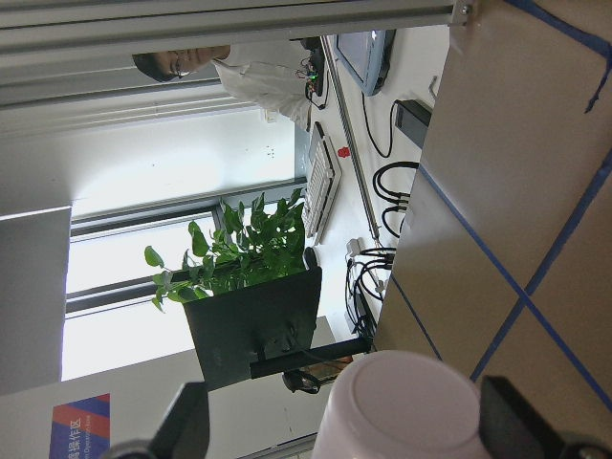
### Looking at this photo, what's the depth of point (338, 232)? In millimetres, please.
Looks like 1283 millimetres.

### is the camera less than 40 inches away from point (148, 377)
no

